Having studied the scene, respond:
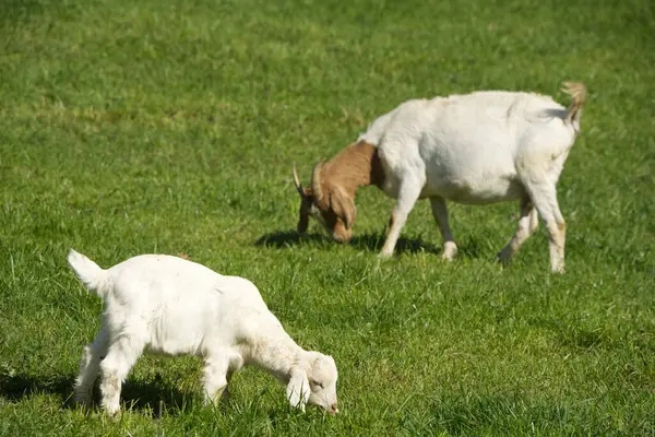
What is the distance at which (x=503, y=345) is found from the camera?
1341 cm

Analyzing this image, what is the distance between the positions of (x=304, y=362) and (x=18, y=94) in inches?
639

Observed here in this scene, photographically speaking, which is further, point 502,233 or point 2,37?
point 2,37

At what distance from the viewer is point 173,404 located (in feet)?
35.0

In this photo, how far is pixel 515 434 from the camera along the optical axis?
9586 mm

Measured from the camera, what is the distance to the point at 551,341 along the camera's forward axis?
1377 centimetres

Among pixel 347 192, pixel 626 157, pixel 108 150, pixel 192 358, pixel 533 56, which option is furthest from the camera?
pixel 533 56

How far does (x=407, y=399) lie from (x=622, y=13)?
2938cm

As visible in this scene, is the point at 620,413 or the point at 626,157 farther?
the point at 626,157

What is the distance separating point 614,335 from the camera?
13.9 m

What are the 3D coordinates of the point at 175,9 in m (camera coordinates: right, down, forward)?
(-2.48, -3.41, 32.62)

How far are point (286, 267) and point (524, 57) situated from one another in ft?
61.8

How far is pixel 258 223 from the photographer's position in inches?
776

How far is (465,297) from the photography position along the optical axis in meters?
15.1

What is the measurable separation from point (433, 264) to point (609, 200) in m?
6.96

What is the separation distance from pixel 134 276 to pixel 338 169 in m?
9.84

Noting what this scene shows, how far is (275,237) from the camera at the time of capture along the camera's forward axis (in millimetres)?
18828

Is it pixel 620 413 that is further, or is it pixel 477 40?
pixel 477 40

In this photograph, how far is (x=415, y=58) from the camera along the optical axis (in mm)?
32344

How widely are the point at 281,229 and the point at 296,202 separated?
5.83 ft

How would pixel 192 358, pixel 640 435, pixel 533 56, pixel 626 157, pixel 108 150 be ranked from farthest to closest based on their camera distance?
pixel 533 56 > pixel 626 157 > pixel 108 150 > pixel 192 358 > pixel 640 435

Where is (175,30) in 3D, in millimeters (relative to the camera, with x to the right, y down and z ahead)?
(-2343, -2897, 30781)

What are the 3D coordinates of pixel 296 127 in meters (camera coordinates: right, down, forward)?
(-0.42, -1.23, 26.91)
